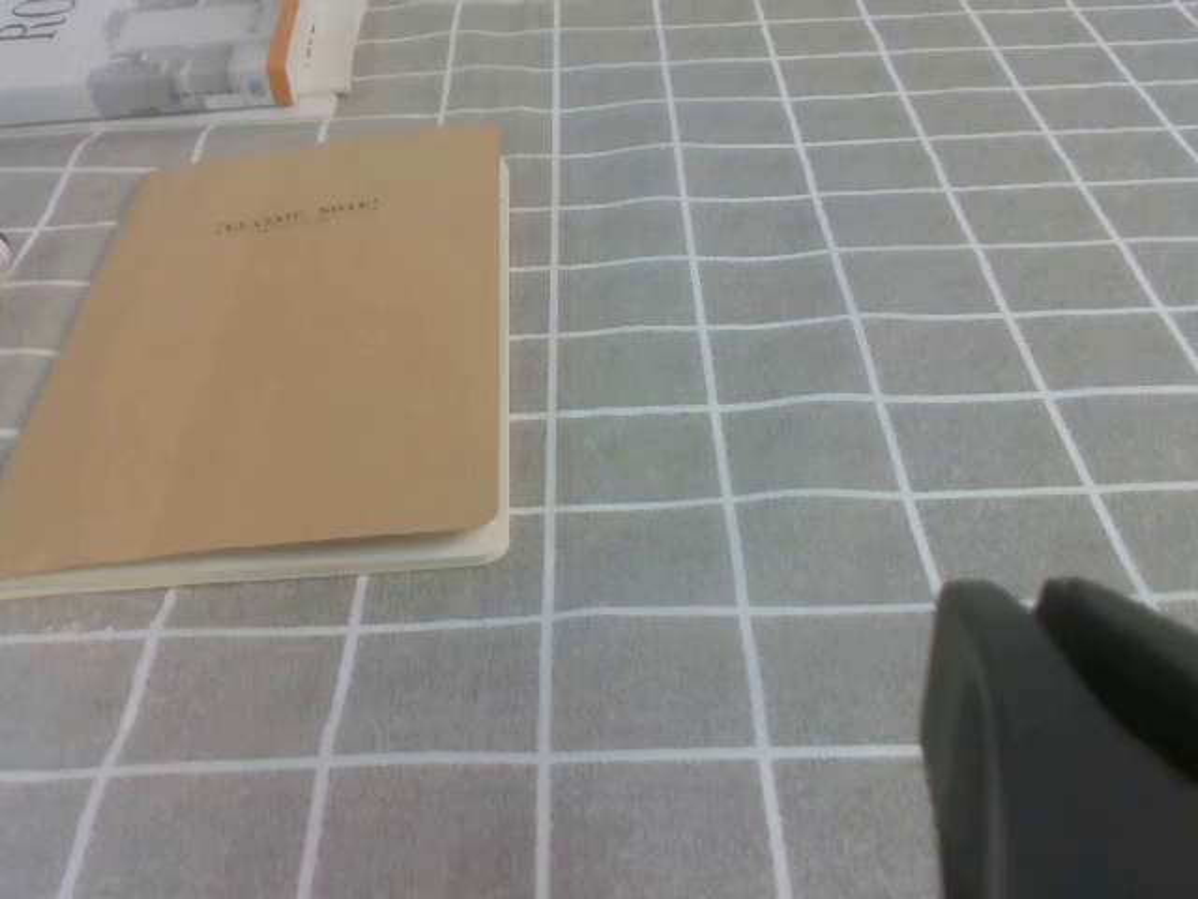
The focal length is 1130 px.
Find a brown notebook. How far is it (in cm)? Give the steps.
Location: (281, 354)
Edge pixels: (48, 376), (508, 343)
Size in the image = sqrt((508 - 48)^2 + (376 - 343)^2) = 461 px
Real size: about 14.4 cm
Distance = focal length * real size / size in the image = 1130 * 14.4 / 461 = 35.3 cm
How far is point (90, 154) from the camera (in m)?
0.469
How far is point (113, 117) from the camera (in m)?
0.489
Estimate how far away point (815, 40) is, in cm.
51.4
